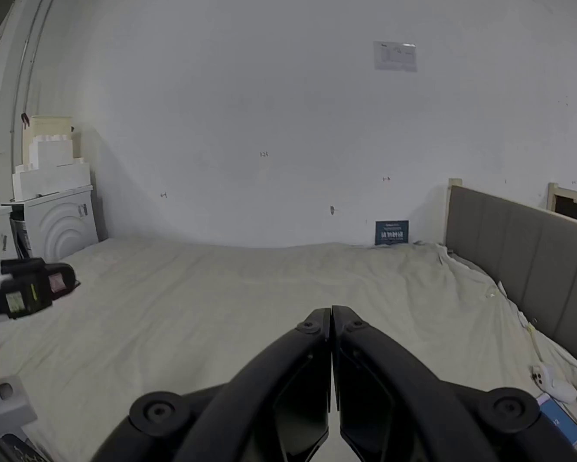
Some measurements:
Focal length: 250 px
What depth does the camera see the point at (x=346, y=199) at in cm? Approximately 120.0 centimeters.
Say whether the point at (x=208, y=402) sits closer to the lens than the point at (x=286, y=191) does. Yes.
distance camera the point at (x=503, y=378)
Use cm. Approximately 32.0 centimeters.
